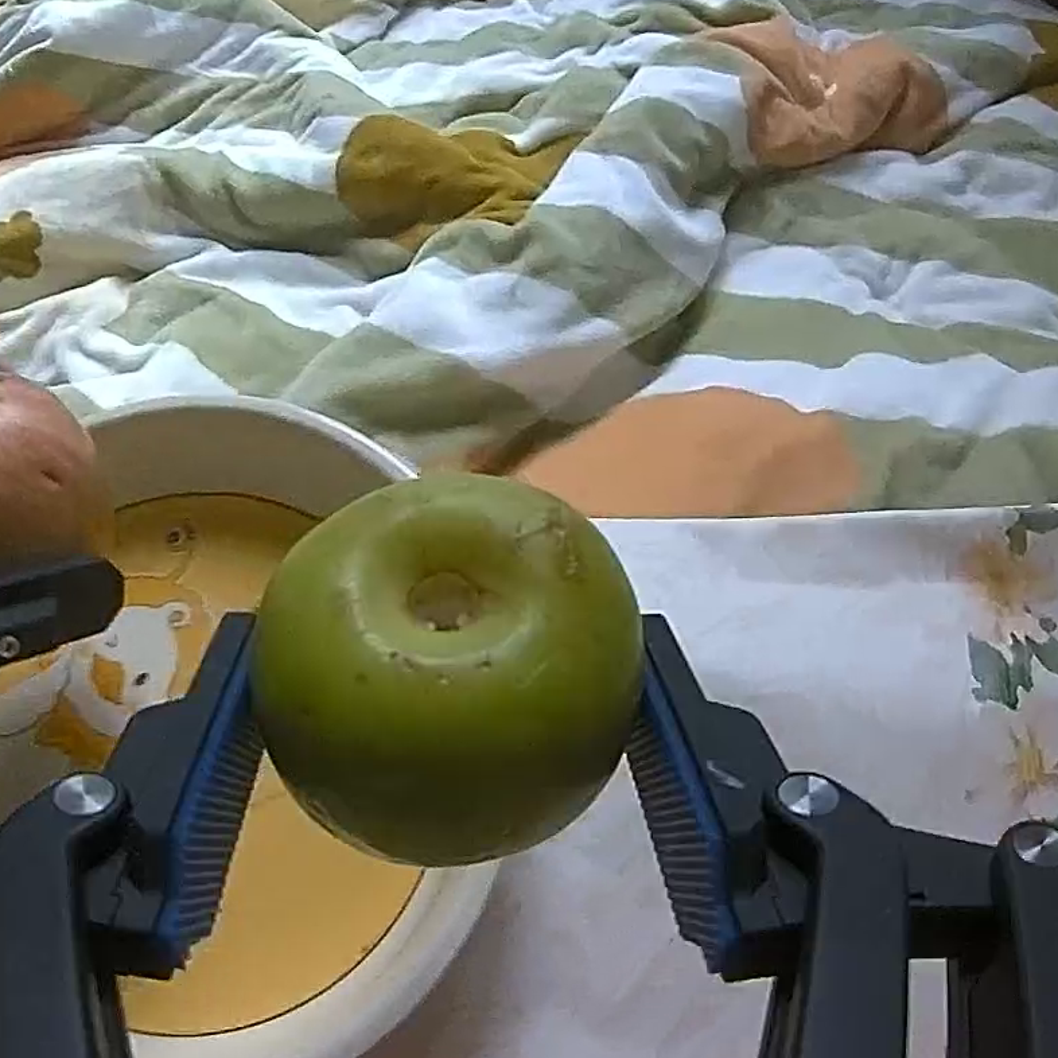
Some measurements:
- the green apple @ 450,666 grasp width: 4.8 cm.
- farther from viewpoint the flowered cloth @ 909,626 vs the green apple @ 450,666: The flowered cloth.
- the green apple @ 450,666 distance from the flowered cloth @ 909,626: 17.8 cm.
